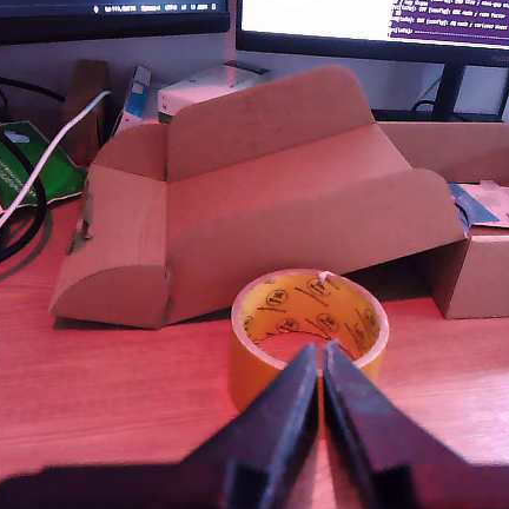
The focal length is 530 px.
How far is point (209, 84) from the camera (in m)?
0.562
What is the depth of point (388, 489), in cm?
6.6
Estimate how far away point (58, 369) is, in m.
0.310
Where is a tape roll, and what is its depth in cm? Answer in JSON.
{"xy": [318, 303], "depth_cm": 32.9}
